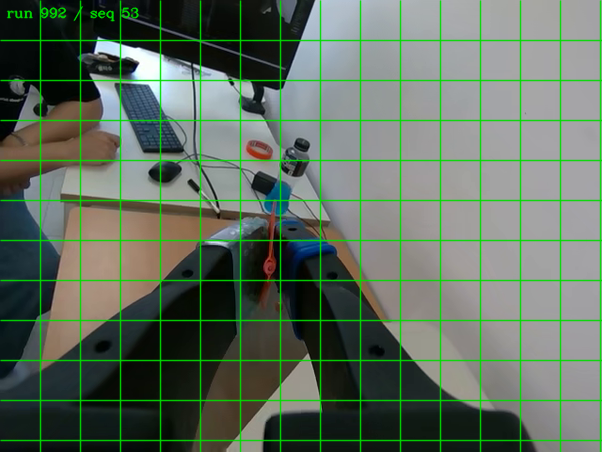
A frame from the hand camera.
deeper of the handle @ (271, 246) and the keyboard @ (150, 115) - The keyboard.
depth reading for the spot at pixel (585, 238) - 55.2 cm.
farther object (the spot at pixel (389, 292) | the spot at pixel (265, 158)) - The spot at pixel (265, 158).
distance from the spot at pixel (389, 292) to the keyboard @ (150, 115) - 87.7 cm.
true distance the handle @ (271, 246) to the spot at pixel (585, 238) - 61.0 cm.
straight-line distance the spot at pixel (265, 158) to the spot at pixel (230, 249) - 113.3 cm.
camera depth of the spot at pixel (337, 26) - 116.7 cm.
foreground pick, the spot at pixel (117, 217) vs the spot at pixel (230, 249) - The spot at pixel (230, 249).
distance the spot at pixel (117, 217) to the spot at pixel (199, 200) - 20.3 cm.
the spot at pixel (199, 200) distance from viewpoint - 93.7 cm.
